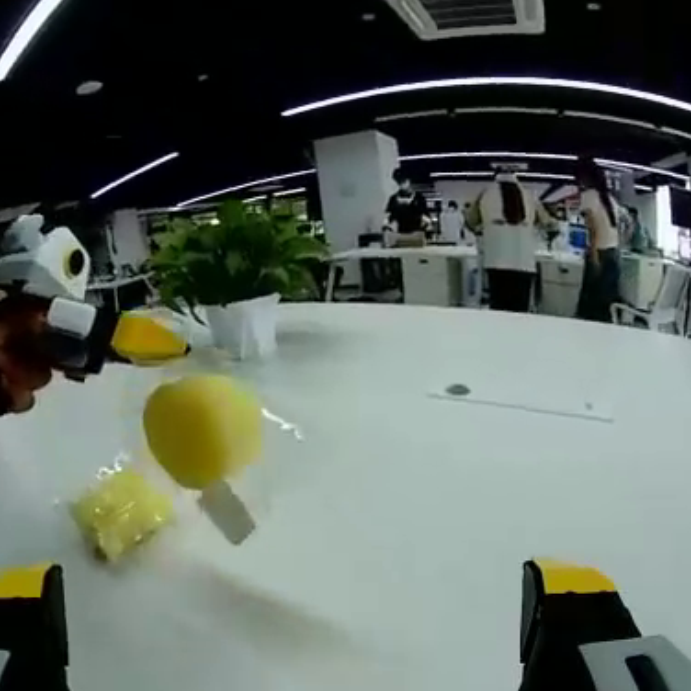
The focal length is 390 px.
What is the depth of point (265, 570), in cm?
30.1
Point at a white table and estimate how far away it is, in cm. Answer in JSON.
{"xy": [530, 498], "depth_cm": 32.0}
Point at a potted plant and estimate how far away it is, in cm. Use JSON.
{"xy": [236, 269], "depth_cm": 68.1}
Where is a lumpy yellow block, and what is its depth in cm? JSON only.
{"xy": [122, 513], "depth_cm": 32.8}
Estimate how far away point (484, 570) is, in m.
0.260
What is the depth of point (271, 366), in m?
0.746
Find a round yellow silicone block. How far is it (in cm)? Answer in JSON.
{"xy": [204, 430], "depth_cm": 22.4}
